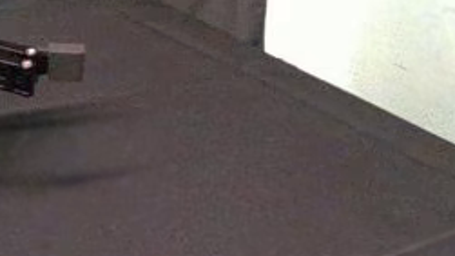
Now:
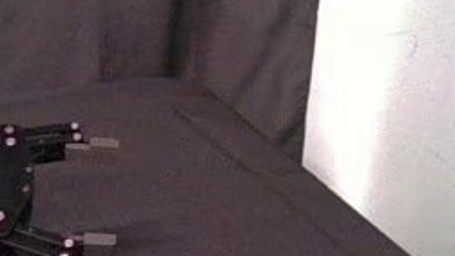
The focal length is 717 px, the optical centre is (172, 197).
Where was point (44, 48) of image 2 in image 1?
out of view
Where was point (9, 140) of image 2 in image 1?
out of view
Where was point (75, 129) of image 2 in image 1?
out of view
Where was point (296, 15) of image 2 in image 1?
out of view
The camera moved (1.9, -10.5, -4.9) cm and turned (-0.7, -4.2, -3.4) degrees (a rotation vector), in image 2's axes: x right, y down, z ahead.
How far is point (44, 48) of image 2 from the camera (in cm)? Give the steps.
In image 1: out of view, so can't triangulate
Estimated depth ≈ 84.8 cm
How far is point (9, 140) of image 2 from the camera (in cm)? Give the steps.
In image 1: out of view, so can't triangulate
Estimated depth ≈ 44.3 cm
